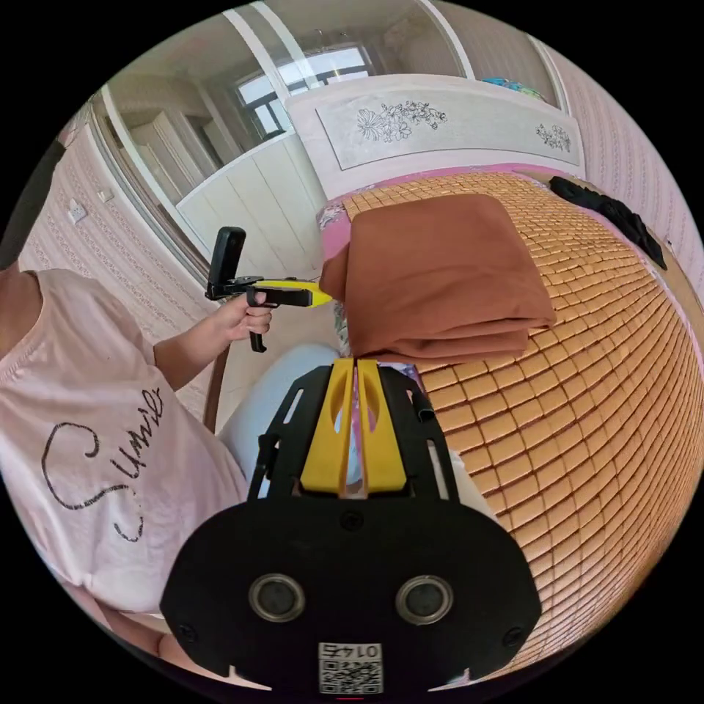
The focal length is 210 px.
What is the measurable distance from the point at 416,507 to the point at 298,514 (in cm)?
3.1

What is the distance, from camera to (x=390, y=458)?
0.213 ft

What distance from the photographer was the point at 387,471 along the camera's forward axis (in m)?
0.061

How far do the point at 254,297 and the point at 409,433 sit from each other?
0.254 m

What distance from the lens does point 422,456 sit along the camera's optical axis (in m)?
0.064

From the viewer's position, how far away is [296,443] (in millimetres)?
69

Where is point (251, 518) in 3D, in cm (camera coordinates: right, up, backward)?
(-2.7, -4.3, -4.2)

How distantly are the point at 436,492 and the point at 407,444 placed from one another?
20mm

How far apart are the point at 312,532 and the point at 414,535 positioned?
26 millimetres

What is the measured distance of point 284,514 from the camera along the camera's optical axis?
4.4cm

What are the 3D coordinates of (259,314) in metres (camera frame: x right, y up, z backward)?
(-0.132, 0.064, -0.284)

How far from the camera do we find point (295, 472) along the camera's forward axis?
60 millimetres

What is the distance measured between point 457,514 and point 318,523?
0.123ft

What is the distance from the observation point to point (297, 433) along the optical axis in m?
0.073

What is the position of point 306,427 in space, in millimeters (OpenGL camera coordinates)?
(-17, -27, -75)

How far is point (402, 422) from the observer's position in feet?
0.253

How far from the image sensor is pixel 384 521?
0.043 metres

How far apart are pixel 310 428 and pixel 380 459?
29 millimetres
